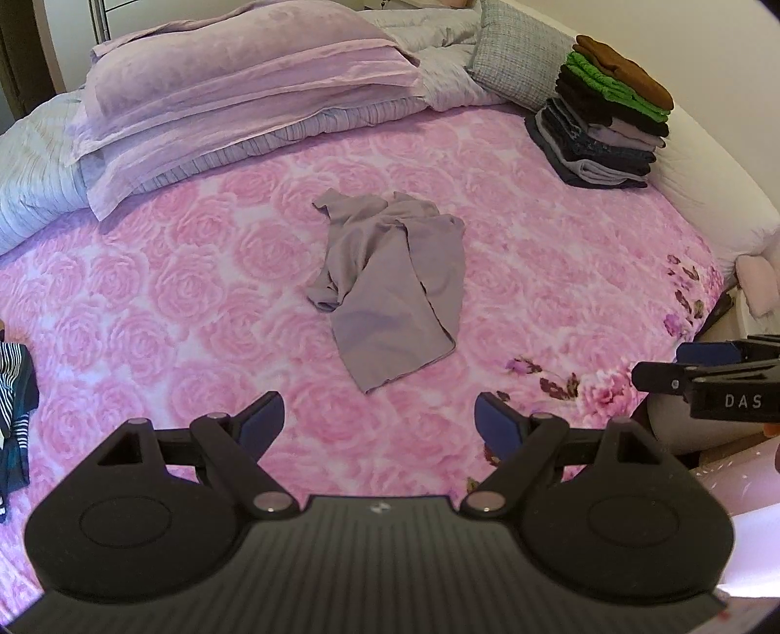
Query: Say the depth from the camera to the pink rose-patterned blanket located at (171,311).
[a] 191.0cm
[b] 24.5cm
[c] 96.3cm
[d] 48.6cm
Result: d
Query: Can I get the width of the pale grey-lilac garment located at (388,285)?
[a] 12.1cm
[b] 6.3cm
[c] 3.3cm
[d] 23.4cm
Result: d
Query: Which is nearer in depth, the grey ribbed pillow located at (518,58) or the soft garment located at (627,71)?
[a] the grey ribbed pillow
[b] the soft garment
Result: b
